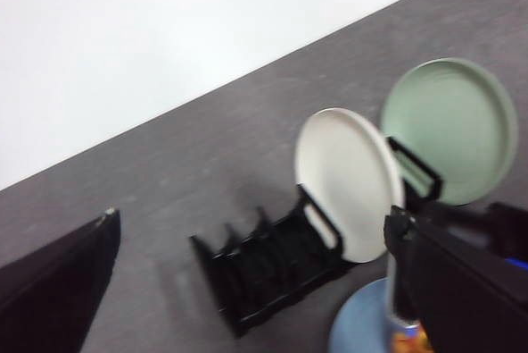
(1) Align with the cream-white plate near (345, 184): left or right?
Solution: right
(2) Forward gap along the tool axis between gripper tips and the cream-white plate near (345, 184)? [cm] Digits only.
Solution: 39
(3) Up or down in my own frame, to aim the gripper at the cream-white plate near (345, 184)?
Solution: down
